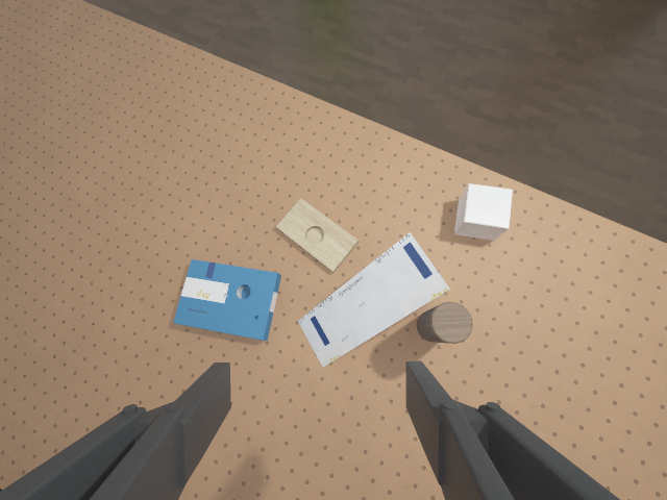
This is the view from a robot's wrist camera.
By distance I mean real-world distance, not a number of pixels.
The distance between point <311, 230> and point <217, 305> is 130 millimetres.
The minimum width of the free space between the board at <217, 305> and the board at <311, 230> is 38 millimetres.
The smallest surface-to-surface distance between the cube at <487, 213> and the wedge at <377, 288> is 63 millimetres.
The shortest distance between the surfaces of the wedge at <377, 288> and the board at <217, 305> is 28 millimetres.
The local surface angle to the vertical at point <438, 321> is 89 deg.
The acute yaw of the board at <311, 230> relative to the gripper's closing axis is 40 deg.
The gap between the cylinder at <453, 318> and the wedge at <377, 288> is 6 millimetres.
